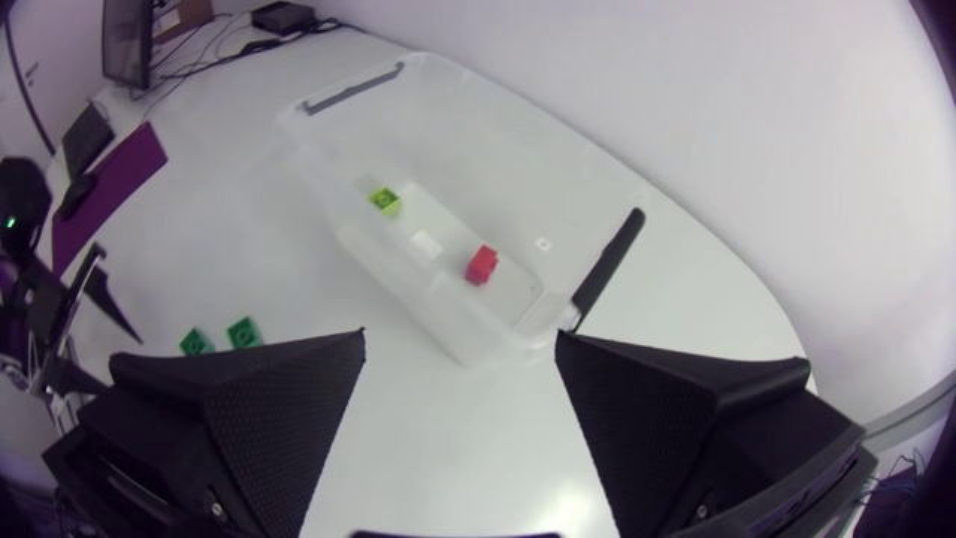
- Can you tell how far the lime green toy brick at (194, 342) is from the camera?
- Roughly 269 millimeters
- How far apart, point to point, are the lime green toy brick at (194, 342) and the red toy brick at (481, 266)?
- Roughly 329 millimeters
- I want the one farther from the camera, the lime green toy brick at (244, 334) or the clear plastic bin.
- The clear plastic bin
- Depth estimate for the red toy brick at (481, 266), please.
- Roughly 356 millimeters
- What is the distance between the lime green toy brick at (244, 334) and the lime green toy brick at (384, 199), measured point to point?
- Roughly 226 millimeters
